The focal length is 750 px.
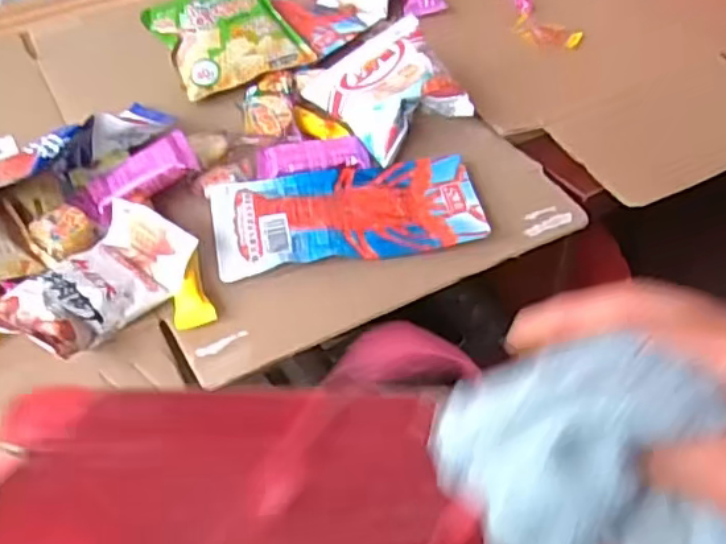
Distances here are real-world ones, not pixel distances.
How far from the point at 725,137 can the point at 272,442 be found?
62.7 cm

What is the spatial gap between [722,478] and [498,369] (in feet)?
0.266

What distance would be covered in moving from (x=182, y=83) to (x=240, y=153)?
0.426 feet

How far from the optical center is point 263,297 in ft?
1.725

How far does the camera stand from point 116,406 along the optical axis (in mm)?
234

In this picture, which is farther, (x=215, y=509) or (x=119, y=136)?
(x=119, y=136)

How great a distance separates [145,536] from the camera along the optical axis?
0.874 ft

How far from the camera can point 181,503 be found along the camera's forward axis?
0.876 feet

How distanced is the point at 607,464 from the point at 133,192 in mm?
430

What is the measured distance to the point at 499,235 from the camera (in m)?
0.563

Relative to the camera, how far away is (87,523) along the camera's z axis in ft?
0.824

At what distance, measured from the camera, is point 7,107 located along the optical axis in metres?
0.700

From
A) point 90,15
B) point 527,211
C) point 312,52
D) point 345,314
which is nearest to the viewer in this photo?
point 345,314

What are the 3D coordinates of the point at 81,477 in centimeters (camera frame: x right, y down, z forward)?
(-8.9, 6.5, 23.7)

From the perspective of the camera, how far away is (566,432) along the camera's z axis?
23.3 cm

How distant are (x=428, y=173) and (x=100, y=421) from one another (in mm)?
409

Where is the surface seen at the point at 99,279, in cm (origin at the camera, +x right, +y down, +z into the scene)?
(-17.6, 0.5, 50.0)

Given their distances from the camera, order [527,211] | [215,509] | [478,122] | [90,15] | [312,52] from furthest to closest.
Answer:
1. [90,15]
2. [312,52]
3. [478,122]
4. [527,211]
5. [215,509]

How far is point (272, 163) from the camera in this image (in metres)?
0.606

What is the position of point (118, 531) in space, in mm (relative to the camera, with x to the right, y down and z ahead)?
(-85, 90, 260)

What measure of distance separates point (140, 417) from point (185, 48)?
54.4cm

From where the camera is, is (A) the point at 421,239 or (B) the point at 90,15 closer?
(A) the point at 421,239
